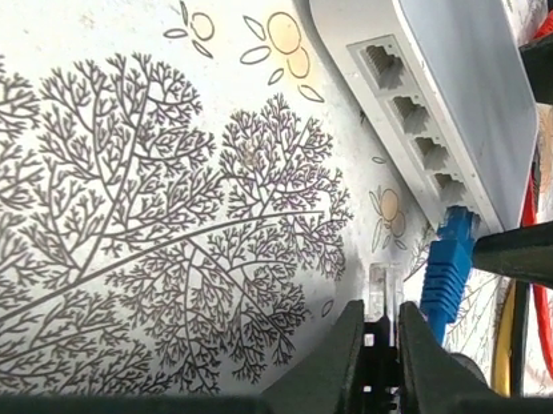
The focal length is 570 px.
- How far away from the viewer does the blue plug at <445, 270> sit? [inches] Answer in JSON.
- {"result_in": 6.2}
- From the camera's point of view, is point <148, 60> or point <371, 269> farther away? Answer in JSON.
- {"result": "point <371, 269>"}
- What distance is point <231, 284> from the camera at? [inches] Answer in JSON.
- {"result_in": 4.8}
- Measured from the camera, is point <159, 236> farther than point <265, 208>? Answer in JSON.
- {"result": false}
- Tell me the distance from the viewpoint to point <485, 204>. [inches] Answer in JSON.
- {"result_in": 6.4}
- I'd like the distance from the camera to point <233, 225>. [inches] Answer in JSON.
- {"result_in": 4.9}
